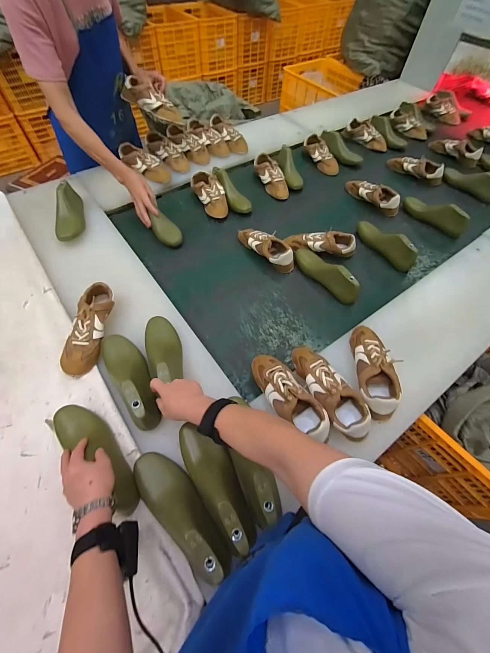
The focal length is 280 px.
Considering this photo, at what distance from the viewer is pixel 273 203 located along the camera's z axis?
3.478 feet

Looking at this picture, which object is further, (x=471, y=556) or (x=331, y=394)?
(x=331, y=394)

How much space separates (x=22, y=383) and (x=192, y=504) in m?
0.463

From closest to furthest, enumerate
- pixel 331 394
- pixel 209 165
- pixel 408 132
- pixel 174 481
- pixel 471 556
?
pixel 471 556
pixel 174 481
pixel 331 394
pixel 209 165
pixel 408 132

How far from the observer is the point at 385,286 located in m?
0.827

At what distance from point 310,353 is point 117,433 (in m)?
0.445

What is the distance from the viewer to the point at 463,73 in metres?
1.535

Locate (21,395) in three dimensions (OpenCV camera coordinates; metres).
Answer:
(-0.486, 0.150, 0.605)

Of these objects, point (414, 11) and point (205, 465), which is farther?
point (414, 11)

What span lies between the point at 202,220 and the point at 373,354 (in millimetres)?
732

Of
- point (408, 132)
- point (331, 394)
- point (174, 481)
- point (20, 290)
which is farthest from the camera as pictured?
point (408, 132)

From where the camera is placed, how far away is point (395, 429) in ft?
2.024

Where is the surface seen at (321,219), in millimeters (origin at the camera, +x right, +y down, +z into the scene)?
(250, -353, 912)

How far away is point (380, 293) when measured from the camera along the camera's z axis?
81.4 centimetres

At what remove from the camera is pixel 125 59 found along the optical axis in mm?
994

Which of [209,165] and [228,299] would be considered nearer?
[228,299]

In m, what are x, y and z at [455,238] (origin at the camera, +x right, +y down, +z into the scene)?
(0.752, -0.316, 0.994)

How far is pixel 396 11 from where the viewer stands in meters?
1.587

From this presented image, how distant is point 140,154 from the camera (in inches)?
40.38

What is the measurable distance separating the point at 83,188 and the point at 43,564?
1.047 meters

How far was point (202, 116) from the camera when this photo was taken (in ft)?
4.257

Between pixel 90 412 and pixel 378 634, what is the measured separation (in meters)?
0.584

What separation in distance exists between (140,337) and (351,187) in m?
0.989
